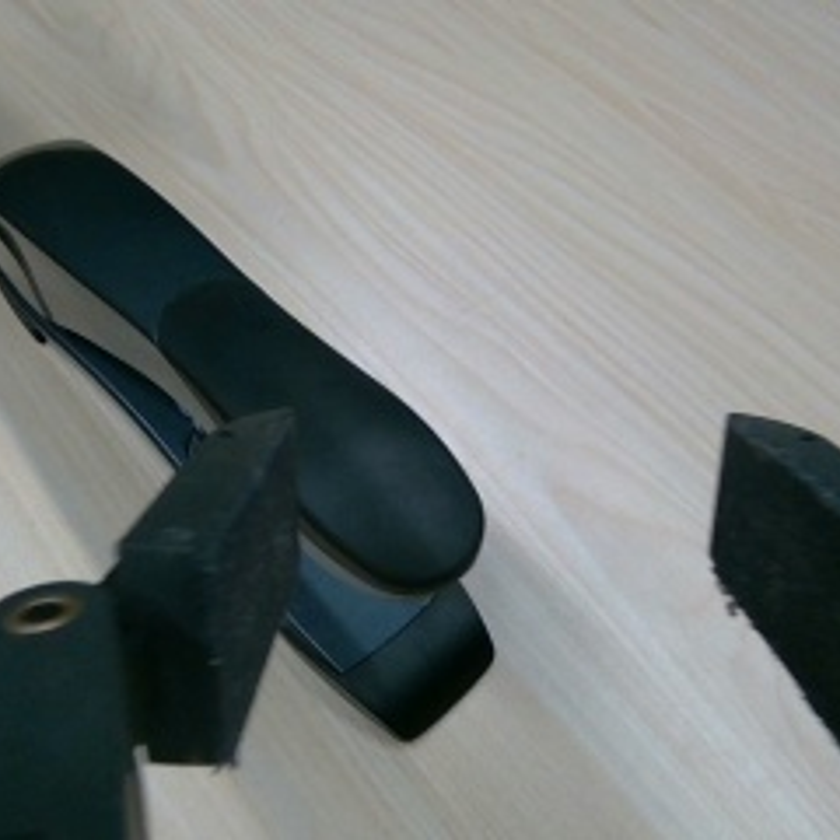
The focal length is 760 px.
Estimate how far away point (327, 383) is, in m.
0.173
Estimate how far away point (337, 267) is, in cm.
30.8
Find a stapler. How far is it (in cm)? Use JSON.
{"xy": [124, 288], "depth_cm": 20.0}
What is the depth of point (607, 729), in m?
0.226
